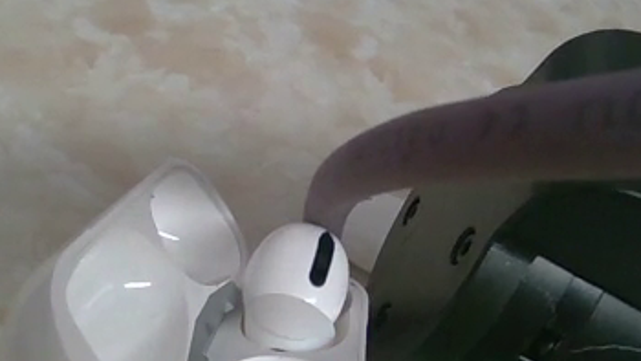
**Trading the positions of the lid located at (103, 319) and the seated earbud located at (293, 284), which of them, the lid or the seated earbud located at (293, 284), moves to the right?**
The lid.

**Suppose the robot picks up the seated earbud located at (293, 284), then the lid. Which way does its hand move between the picks, right or left?**
Left.

